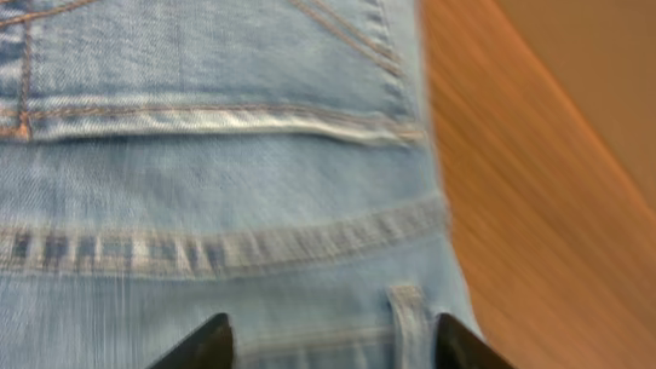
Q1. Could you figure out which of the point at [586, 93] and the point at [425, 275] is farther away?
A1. the point at [586, 93]

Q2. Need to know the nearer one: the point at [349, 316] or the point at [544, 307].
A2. the point at [349, 316]

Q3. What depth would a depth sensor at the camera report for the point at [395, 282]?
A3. about 19.3 centimeters

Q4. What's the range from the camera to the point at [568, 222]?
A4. about 26.2 centimeters

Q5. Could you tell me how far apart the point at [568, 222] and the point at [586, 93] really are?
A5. about 9.8 centimeters

